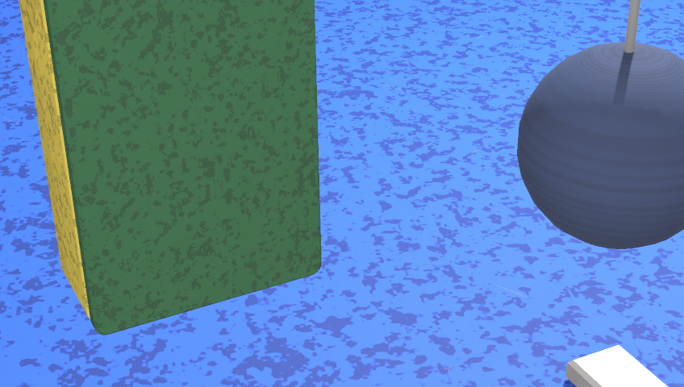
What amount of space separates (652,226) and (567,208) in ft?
0.086

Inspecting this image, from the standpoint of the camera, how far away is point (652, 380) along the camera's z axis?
1.709 ft

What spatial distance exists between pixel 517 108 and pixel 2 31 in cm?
42.5

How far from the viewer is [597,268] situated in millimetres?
623

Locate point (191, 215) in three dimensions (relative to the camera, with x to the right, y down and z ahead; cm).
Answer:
(-4.0, 0.6, 31.0)

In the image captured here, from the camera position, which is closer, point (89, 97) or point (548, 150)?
point (89, 97)

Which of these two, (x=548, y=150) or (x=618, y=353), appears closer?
(x=548, y=150)

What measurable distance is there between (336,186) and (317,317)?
5.39 inches

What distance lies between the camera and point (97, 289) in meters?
0.307

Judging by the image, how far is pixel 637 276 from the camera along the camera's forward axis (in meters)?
0.616

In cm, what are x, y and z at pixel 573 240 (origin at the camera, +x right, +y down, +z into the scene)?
(12.9, 2.6, 64.8)

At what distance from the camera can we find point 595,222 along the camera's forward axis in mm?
356

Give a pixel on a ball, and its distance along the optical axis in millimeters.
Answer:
[608,145], 343 millimeters

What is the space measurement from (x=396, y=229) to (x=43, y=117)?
37.3cm

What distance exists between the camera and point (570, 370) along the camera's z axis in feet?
1.753

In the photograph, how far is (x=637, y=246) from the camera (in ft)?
1.201

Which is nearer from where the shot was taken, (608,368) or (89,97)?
(89,97)

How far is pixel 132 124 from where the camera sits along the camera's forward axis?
29.0 cm
